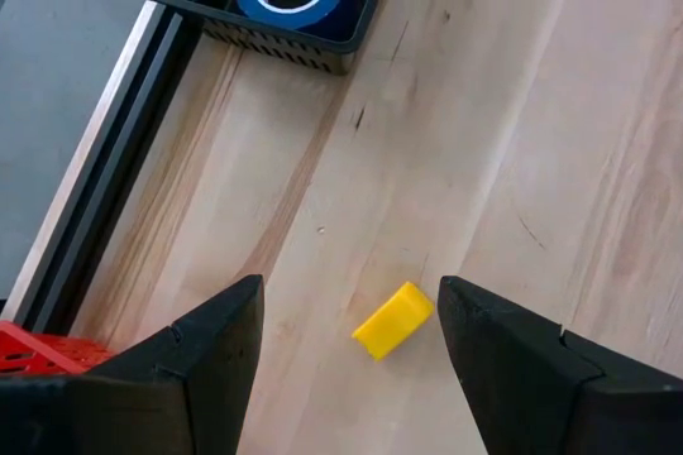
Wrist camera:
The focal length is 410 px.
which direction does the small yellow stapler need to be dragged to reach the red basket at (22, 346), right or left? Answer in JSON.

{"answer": "left"}

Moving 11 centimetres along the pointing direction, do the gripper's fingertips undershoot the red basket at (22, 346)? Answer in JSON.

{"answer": false}

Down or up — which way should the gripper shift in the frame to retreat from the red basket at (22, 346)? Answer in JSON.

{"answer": "up"}

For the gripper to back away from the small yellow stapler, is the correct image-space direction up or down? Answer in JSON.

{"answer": "up"}

